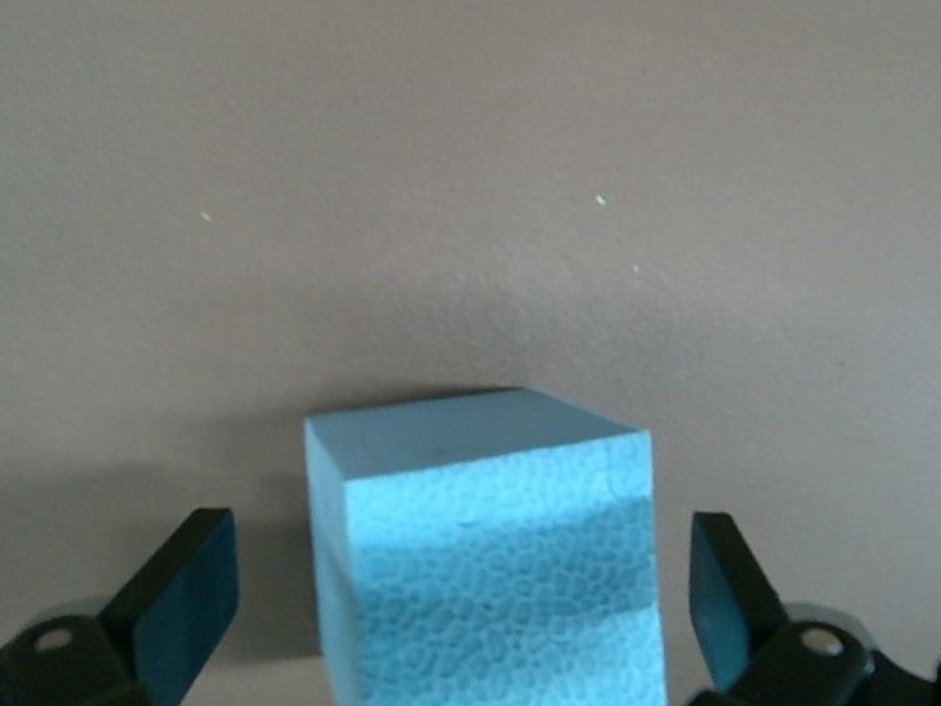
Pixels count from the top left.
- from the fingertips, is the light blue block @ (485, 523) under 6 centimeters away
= Yes
